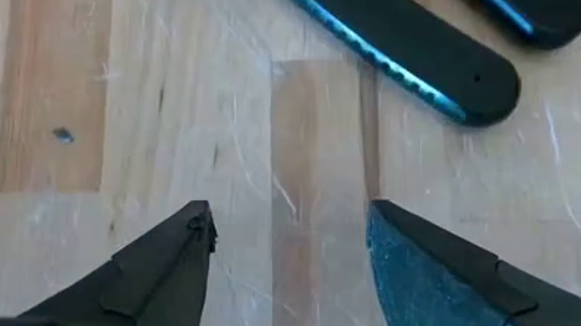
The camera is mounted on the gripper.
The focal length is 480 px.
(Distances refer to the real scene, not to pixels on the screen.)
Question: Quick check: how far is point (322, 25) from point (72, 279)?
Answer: 0.090 m

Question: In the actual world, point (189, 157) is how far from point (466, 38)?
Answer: 0.074 m

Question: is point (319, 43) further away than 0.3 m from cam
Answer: Nope

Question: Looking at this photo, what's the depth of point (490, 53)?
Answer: 0.116 m

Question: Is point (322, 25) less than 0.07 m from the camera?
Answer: Nope

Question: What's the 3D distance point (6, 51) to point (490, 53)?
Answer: 0.127 m

